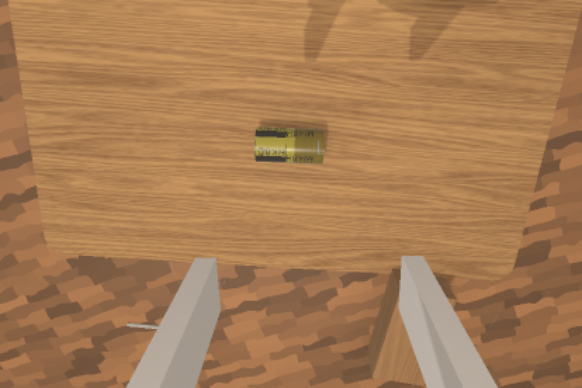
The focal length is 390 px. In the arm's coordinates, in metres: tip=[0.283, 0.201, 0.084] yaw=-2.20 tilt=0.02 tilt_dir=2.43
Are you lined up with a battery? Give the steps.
Battery: pixel (288, 145)
Where the gripper would land: (307, 135)
Error right in the image ≈ -0.014 m
Error up in the image ≈ -0.006 m
Image right, in the arm's axes = (cos(yaw), sin(yaw)) = (cos(-2.20), sin(-2.20)) = (-0.589, -0.808)
Image up, in the arm's axes = (-sin(yaw), cos(yaw)) = (0.808, -0.589)
Move = error right × image right + error up × image up = -0.014 × (-0.589, -0.808) + (-0.006) × (0.808, -0.589) = (0.003, 0.015) m
Goal = tip + move = (0.283, 0.201) + (0.003, 0.015) = (0.286, 0.216) m
Distance to move = √(0.003² + 0.015²) = 0.015 m
Lined up (within 0.02 m)? 0.015 < 0.02, so yes
